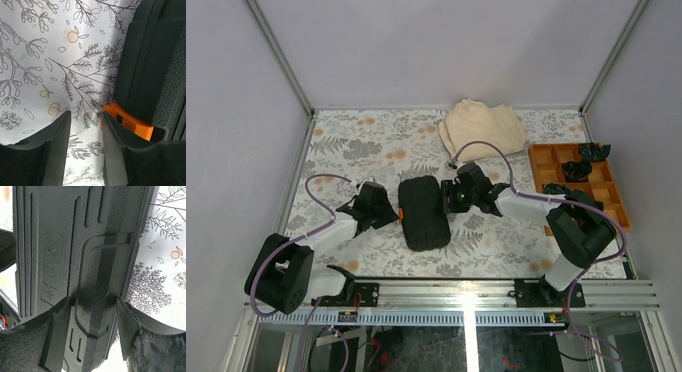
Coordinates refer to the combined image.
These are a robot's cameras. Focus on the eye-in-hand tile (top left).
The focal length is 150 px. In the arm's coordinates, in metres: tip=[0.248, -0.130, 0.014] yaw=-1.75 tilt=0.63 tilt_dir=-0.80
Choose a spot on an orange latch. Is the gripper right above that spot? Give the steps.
Orange latch: pixel (131, 122)
Where the gripper would land: (83, 110)
Gap right in the image ≈ 0.023 m
Gap up in the image ≈ 0.007 m (measured parallel to the ground, though from here the point appears below the landing spot)
Image right, in the arm's axes = (cos(yaw), sin(yaw)) = (cos(-1.75), sin(-1.75)) = (-0.178, -0.984)
Image up, in the arm's axes = (-sin(yaw), cos(yaw)) = (0.984, -0.178)
Move = gap right · image right + gap up · image up = 0.023 · (-0.178, -0.984) + 0.007 · (0.984, -0.178) = (0.003, -0.024) m
Goal = tip + move = (0.248, -0.130) + (0.003, -0.024) = (0.251, -0.154) m
Distance to move = √(0.003² + (-0.024)²) = 0.024 m
Lined up (within 0.02 m)? 0.024 ≥ 0.02, so no
